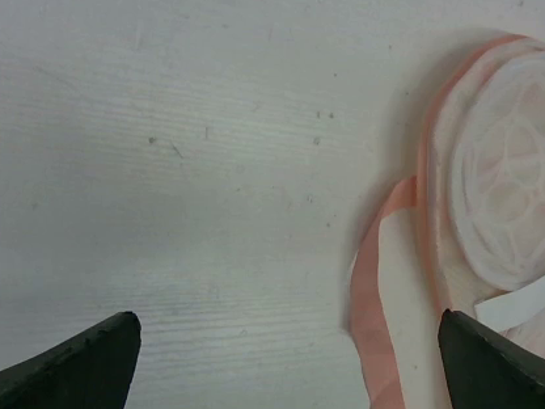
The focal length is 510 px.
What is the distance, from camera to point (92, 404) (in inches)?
4.57

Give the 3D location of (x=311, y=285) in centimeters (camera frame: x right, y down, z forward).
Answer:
(2.1, 4.4, 27.4)

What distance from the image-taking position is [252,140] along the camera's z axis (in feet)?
0.84

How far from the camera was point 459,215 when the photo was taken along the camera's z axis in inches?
11.09

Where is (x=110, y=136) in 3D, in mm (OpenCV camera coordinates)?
(-69, -29, 229)

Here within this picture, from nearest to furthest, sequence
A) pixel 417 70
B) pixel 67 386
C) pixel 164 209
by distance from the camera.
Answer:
pixel 67 386 < pixel 164 209 < pixel 417 70

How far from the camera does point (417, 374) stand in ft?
1.01

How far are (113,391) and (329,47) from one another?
20.2cm

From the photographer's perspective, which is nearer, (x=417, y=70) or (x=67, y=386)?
(x=67, y=386)

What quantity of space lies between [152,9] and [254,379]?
0.18 meters

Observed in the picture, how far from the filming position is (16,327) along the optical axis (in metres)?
0.22

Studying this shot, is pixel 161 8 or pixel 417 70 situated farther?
pixel 417 70

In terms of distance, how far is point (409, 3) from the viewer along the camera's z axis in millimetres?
287

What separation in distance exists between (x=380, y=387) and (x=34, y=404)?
24.4 cm

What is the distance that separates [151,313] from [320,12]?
0.562 ft

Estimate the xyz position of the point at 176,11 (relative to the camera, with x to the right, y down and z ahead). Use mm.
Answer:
(-42, -86, 237)

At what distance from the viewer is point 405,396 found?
1.006ft

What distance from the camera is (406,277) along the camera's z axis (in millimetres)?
300

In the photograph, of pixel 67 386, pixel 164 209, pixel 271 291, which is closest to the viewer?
pixel 67 386

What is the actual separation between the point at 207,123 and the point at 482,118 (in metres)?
0.15

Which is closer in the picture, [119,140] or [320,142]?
[119,140]

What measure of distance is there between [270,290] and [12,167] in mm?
129

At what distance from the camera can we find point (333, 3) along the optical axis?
267 mm
